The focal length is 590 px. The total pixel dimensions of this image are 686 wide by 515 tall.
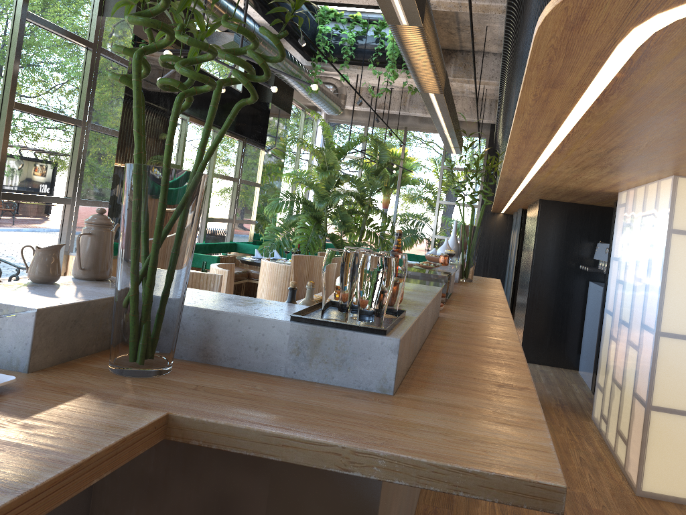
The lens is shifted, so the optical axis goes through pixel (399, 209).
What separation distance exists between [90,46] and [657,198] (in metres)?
5.61

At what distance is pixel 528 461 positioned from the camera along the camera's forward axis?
48.5 inches

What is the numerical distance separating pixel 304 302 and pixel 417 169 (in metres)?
12.0

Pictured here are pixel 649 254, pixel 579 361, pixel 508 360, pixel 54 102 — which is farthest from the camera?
pixel 579 361

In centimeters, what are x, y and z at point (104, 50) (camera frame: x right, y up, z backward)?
(-310, 167, -624)

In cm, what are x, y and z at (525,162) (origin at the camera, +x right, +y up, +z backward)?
(86, 32, -407)

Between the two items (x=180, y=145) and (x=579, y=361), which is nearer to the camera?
(x=579, y=361)

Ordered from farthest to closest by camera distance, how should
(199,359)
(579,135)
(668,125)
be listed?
(579,135)
(668,125)
(199,359)

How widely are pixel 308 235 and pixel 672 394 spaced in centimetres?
686

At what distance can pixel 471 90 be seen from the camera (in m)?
12.4

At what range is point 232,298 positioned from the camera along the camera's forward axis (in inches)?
75.3

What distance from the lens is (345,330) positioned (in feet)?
5.29

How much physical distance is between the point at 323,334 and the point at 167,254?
1.51 ft

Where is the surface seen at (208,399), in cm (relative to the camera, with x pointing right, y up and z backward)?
(-44, -43, -137)

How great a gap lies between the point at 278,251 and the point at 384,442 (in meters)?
8.87

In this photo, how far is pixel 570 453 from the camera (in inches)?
171

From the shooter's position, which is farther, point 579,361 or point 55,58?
point 579,361

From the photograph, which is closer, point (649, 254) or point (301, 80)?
point (649, 254)

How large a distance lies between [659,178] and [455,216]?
9.89 m

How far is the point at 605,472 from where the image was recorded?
405 cm

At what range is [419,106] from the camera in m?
13.2

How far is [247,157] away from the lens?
10180mm

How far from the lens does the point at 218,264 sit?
3660mm
